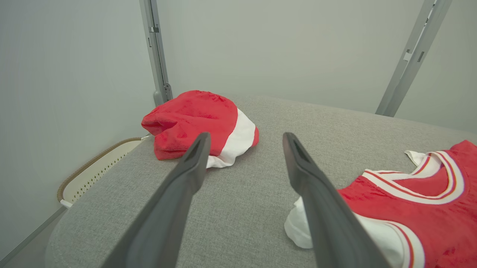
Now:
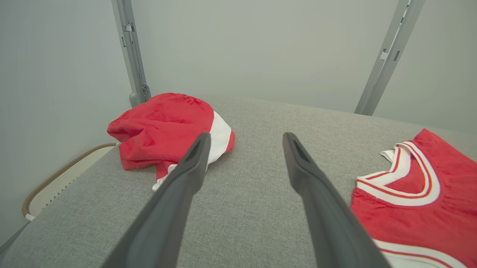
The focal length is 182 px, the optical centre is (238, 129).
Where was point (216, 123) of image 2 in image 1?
[240, 119]
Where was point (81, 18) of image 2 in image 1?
[113, 20]
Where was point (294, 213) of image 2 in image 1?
hidden
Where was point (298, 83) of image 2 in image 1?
[317, 84]
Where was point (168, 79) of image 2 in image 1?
[189, 78]
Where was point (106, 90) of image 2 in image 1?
[133, 88]
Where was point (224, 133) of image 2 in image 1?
[249, 129]
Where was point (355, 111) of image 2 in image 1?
[377, 110]
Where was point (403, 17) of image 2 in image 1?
[428, 17]
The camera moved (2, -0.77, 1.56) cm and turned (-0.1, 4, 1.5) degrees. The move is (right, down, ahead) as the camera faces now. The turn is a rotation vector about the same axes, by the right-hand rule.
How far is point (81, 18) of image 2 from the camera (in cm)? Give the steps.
Same point in image 1: (113, 20)
Lens distortion: too large to triangulate
Depth by eye ≈ 49.1 cm
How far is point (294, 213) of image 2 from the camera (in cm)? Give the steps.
Same point in image 1: hidden, so can't triangulate
Depth by eye ≈ 21.1 cm
